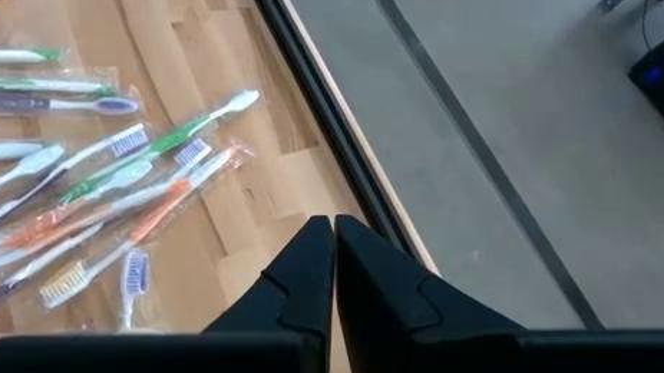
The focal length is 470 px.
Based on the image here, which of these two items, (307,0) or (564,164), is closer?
(307,0)

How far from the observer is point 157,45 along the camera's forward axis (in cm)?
41.2

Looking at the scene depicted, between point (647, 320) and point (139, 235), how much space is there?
189.1 centimetres

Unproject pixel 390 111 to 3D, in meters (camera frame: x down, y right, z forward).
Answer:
(-0.271, 0.207, 1.685)

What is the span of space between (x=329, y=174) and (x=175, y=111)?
14.5 centimetres

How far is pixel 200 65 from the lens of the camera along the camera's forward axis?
42.0cm

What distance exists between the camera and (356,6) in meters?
1.870

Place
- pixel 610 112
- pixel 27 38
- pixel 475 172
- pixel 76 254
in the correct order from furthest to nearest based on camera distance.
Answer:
pixel 610 112 → pixel 475 172 → pixel 27 38 → pixel 76 254

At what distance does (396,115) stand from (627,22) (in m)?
1.797

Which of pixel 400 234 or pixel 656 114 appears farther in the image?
pixel 656 114

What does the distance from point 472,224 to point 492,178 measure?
0.756ft

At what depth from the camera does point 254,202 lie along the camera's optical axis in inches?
15.06

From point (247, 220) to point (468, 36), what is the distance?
1.932 meters

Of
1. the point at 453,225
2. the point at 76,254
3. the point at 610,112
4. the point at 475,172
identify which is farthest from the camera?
the point at 610,112

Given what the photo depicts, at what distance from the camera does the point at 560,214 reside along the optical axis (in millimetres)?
1784

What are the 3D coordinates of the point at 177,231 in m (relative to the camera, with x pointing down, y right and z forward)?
(0.034, -0.117, 0.348)

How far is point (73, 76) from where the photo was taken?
0.366 metres

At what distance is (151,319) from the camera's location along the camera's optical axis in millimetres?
315

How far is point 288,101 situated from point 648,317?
1793mm

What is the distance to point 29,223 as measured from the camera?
303 millimetres

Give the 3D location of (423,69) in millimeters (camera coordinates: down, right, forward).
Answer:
(-461, 358, 1852)

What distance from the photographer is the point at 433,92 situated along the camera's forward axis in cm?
181.5

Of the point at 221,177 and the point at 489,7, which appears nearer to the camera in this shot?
the point at 221,177
